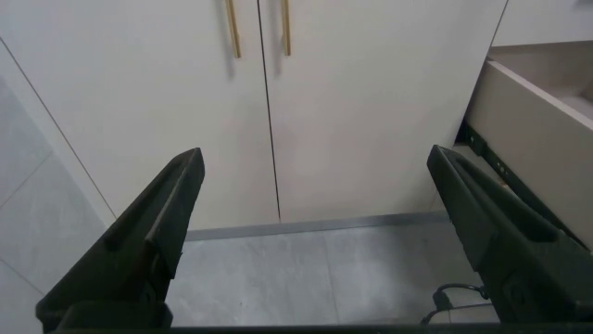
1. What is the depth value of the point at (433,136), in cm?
Approximately 65.5 cm.
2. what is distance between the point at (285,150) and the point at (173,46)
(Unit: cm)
Around 28.4 cm.
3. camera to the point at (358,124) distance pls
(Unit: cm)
Roughly 62.1 cm.
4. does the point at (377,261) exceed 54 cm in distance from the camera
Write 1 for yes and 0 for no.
1
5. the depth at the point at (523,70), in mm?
664 mm from the camera.
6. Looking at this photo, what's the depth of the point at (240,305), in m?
I'd say 0.767 m.
